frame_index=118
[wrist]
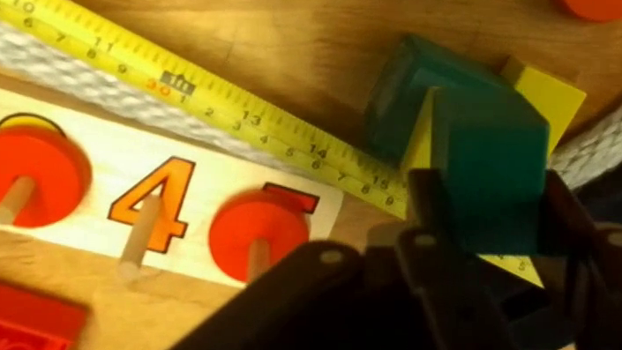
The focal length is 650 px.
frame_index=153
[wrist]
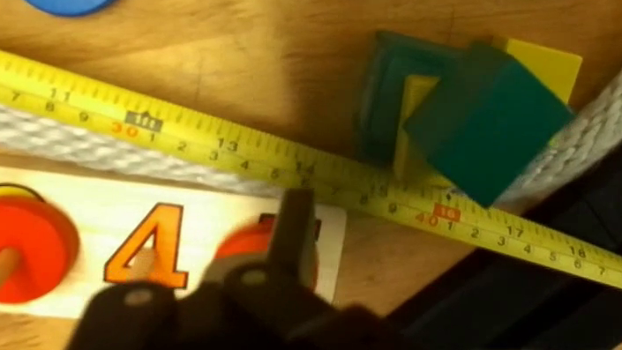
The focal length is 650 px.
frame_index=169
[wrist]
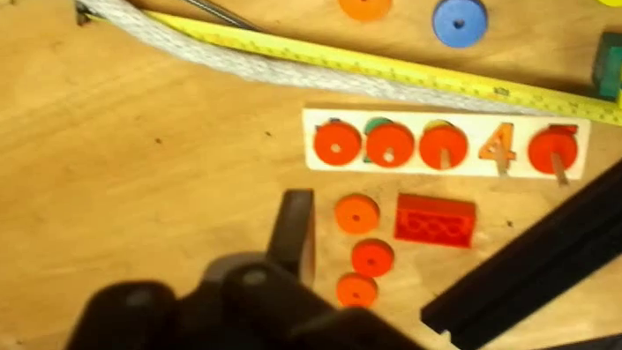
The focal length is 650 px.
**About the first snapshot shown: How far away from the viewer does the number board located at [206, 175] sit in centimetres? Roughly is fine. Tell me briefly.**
Estimated at 24 cm.

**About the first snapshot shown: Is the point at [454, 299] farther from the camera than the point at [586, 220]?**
No.

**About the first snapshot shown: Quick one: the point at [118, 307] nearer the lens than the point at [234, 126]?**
No.

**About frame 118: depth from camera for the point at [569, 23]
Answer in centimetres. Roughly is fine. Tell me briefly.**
I'd say 23 cm.

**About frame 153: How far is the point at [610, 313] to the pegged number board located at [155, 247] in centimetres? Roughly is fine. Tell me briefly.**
Just about 17 cm.

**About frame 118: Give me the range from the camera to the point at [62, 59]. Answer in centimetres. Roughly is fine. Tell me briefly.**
Roughly 21 cm.

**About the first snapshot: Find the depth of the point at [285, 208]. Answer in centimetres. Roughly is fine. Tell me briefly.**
Depth: 24 cm.

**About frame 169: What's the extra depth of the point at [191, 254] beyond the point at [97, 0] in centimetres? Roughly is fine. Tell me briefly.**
The point at [191, 254] is 15 cm farther back.

